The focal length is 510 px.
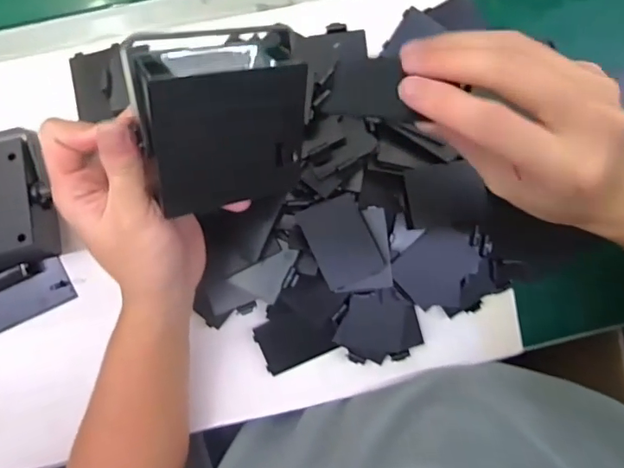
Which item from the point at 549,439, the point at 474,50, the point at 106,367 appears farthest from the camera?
the point at 106,367

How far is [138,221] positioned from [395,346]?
8.93 inches

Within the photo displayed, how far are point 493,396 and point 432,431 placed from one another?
6.4 cm

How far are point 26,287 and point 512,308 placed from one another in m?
0.392

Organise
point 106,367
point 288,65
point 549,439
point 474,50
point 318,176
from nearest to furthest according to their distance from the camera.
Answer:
1. point 474,50
2. point 288,65
3. point 549,439
4. point 106,367
5. point 318,176

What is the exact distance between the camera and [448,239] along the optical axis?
39.5cm

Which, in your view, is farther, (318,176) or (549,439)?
(318,176)

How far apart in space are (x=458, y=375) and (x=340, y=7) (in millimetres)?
306

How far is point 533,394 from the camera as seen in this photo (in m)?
0.356

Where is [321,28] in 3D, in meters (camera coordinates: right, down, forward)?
(0.007, -0.159, 0.393)

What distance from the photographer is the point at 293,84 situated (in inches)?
10.83

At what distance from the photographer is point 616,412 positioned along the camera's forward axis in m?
0.312

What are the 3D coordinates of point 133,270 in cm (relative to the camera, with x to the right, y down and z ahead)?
(-10.2, 2.1, 28.9)

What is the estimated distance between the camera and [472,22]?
39.6 cm

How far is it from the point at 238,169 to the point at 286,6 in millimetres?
178

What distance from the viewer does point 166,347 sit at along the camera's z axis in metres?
0.328

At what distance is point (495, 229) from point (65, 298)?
1.123ft

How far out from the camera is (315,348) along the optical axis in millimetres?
406

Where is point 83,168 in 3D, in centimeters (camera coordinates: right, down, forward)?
(-12.8, -3.7, 28.2)

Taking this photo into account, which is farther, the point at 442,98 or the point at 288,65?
the point at 288,65

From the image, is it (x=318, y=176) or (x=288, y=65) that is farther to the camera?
(x=318, y=176)

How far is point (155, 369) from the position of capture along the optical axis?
332mm

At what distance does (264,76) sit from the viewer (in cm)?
26.8
